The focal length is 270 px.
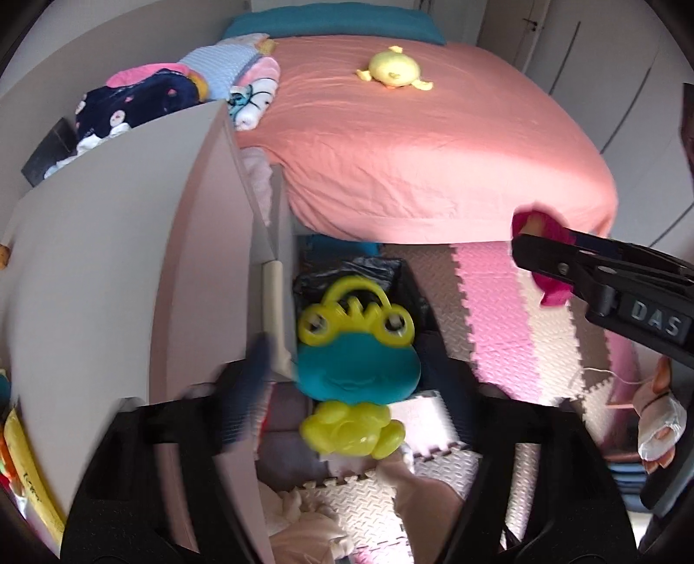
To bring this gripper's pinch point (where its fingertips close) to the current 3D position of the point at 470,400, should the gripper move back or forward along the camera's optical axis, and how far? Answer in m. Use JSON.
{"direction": "back", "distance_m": 0.061}

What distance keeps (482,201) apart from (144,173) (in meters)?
0.863

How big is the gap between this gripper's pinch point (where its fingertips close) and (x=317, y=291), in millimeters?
586

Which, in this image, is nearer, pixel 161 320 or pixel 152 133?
pixel 161 320

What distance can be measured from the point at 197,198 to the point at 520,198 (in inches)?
36.69

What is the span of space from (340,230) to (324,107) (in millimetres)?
383

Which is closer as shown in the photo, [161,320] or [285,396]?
[161,320]

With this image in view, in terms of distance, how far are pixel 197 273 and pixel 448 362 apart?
16.7 centimetres

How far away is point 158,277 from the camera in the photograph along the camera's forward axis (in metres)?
0.120

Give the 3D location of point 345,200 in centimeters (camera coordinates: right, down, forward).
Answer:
(-0.7, -21.5, 72.4)

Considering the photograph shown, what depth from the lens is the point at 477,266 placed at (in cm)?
97.1

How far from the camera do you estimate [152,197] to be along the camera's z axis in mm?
146

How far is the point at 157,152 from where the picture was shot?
0.554 feet

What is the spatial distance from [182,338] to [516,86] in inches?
63.54

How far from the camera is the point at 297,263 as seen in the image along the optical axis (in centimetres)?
80.1

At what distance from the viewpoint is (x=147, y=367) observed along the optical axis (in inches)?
3.90

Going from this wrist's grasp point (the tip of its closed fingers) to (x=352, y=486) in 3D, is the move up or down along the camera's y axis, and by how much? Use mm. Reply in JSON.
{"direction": "down", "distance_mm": 584}

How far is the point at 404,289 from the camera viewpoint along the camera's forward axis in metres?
0.714

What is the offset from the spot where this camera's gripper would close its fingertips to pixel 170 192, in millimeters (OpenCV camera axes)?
(-121, -93, 17)

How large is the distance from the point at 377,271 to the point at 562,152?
87.0cm

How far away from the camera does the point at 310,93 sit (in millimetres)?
691

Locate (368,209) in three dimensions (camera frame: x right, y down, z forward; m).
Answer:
(0.059, -0.200, 0.763)

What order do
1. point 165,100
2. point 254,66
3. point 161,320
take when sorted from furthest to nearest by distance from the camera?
point 254,66
point 165,100
point 161,320

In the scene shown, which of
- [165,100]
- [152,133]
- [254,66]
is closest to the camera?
[152,133]

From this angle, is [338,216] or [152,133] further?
[338,216]

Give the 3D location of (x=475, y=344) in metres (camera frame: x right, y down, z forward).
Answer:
(0.441, 0.229, 0.835)

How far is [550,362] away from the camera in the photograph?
80.3 centimetres
